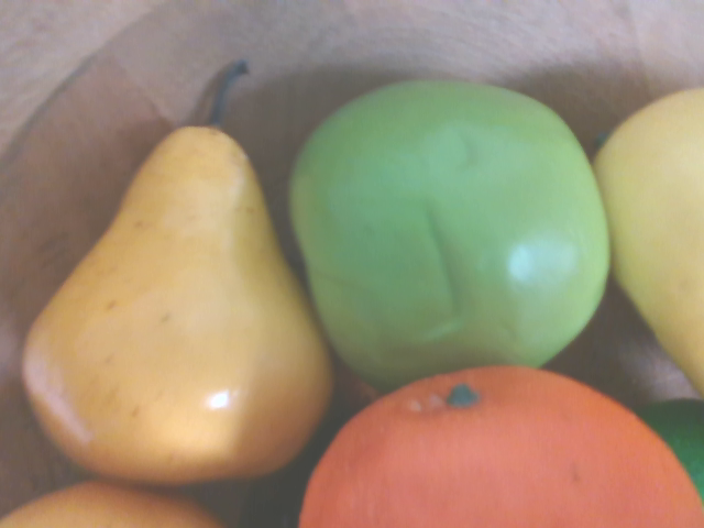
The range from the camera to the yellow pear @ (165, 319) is 0.134 m.
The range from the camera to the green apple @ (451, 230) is 0.134 m.
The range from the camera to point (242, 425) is 0.136 m.
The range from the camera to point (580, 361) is 0.185 m.
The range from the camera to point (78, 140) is 0.159 m.
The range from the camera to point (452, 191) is 0.134 m.
